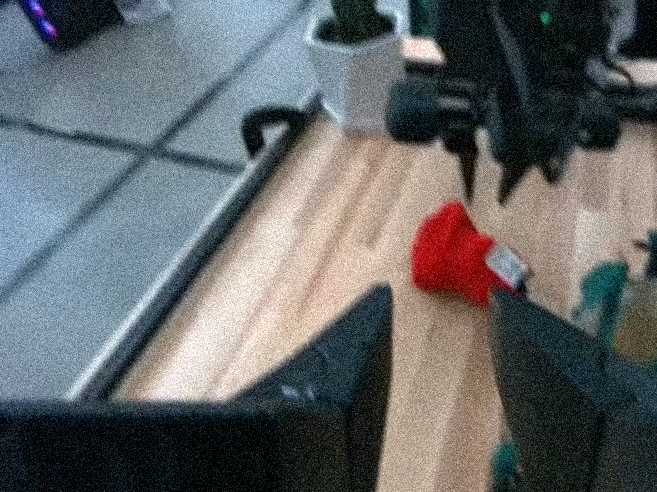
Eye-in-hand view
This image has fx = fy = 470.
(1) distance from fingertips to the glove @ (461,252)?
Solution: approx. 0.371 meters
